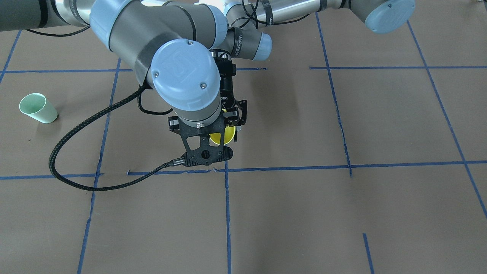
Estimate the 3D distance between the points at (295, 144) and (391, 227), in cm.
37.7
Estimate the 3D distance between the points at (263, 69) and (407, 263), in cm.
77.7
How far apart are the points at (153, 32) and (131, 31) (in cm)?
2.7
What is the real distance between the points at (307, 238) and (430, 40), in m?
0.995
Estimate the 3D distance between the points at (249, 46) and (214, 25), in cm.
27.0
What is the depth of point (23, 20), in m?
0.521
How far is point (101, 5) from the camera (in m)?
0.325
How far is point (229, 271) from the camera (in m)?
0.720
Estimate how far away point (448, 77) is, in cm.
102.6
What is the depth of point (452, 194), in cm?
83.8
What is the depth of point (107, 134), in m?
0.869
